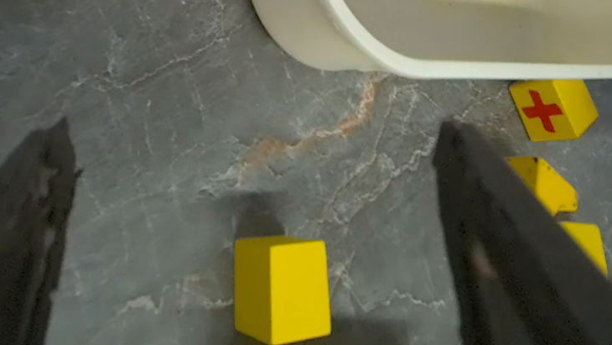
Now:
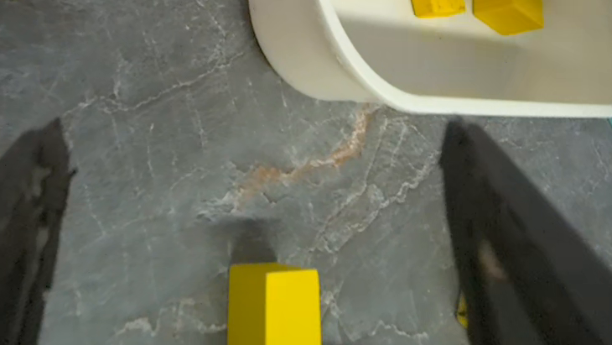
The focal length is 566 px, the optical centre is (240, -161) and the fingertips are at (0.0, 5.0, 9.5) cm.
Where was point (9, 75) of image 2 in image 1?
out of view
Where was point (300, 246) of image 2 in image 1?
[308, 218]
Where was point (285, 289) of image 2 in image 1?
[290, 264]
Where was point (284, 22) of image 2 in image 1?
out of view
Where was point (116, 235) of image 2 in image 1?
[114, 214]
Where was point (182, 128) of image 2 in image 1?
[181, 103]
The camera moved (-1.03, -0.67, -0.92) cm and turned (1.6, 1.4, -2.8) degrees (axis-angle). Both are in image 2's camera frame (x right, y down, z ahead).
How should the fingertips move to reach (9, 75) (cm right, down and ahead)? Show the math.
Match in image 1: out of view, so can't triangulate
Depth ≈ 19.9 cm
Right of the camera ≈ -8.1 cm
Down from the camera ≈ 7.8 cm
Offset = (right, down, depth) - fingertips = (-8.1, 7.8, 19.9) - (0.0, 5.0, 9.5) = (-8.1, 2.8, 10.4) cm
Would the fingertips close on that exact spot? no
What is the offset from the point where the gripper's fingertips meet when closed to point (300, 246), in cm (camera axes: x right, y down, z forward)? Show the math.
Match in image 1: (308, 218)
Lens distortion: small
Without the rotation = (308, 218) rotated by (-1.6, -1.4, 2.8) degrees = (276, 243)
Shift in x = 276 - 300 = -24 px
Pixels from centre = 276 - 240 = 36 px
Depth = (focal length · move right - pixels from centre · move ahead) / shift = (566 · (-1.03) - 36 · (-0.92)) / (-24) = (-582.98 - (-33.12)) / (-24) = -549.86 / (-24) = 22.9 cm
Right of the camera ≈ 2.4 cm
Down from the camera ≈ 15.4 cm
Offset = (right, down, depth) - fingertips = (2.4, 15.4, 22.9) - (0.0, 5.0, 9.5) = (2.4, 10.4, 13.4) cm
Would the fingertips close on that exact spot? no
